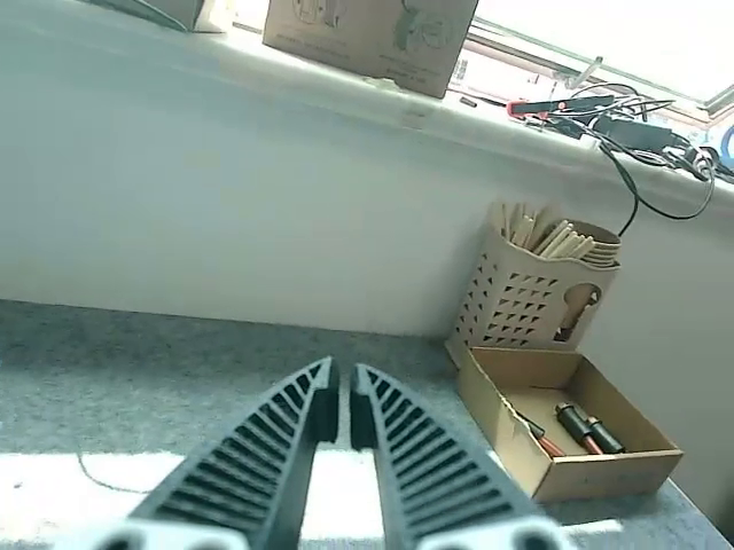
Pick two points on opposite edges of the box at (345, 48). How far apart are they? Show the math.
True size ≈ 16.5 cm
Edge pixels: (278, 48), (460, 48)
Size in the image = 460 - 278 = 182 px
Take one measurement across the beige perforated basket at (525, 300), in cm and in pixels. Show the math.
True size ≈ 13.1 cm
Edge pixels: (469, 283), (591, 319)
Size in the image = √((591 - 469)² + (319 - 283)²) = 127 px
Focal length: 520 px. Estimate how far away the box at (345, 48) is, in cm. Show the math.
Distance = focal length · true size / size in the image = 520 · 16.5 / 182 = 47.1 cm
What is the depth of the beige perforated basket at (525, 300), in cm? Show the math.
Distance = focal length · true size / size in the image = 520 · 13.1 / 127 = 53.6 cm
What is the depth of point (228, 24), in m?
0.436
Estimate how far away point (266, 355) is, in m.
0.499
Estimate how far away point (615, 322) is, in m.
0.616
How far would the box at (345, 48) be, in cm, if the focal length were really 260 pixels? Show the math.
Distance = focal length · true size / size in the image = 260 · 16.5 / 182 = 23.6 cm
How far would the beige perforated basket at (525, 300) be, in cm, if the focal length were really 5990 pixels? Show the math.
Distance = focal length · true size / size in the image = 5990 · 13.1 / 127 = 617.9 cm
